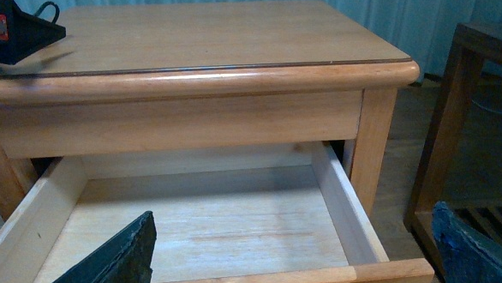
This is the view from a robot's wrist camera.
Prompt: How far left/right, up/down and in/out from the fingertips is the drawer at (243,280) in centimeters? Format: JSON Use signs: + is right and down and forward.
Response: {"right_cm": -2.0, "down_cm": 13.1, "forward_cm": 8.1}

